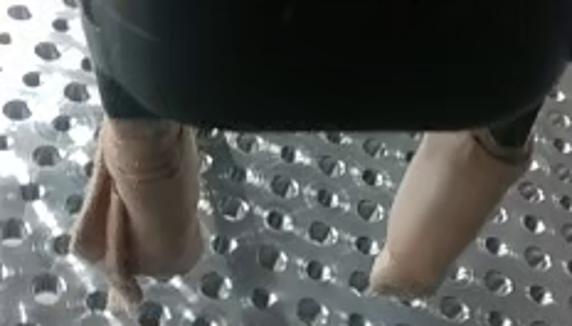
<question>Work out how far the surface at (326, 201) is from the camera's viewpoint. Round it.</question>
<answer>approximately 24cm</answer>
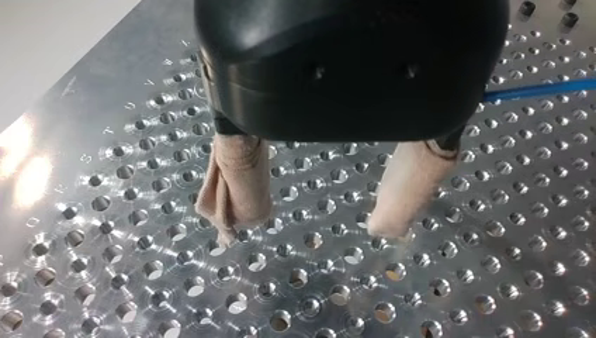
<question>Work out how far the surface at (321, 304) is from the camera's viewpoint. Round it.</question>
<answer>approximately 18cm</answer>
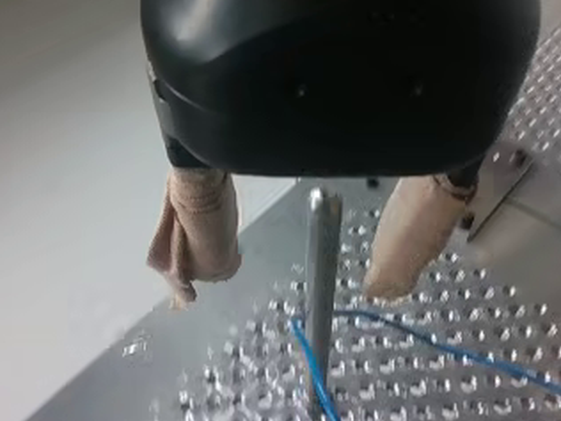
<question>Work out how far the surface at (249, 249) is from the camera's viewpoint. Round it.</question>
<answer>approximately 37cm</answer>
